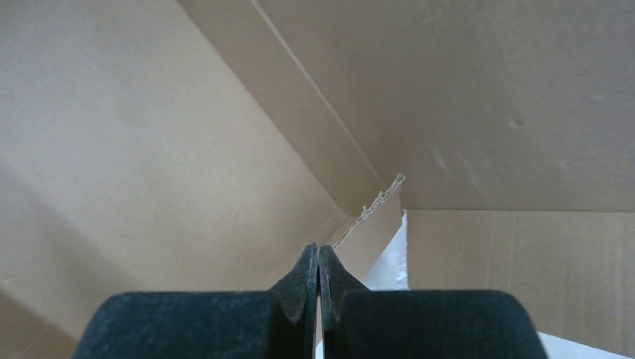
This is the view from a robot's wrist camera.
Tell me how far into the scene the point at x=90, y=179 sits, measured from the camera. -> 19.4 centimetres
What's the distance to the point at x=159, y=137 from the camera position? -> 21.0 centimetres
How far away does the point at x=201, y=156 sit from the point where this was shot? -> 22.4 centimetres
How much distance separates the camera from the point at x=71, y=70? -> 18.5 centimetres
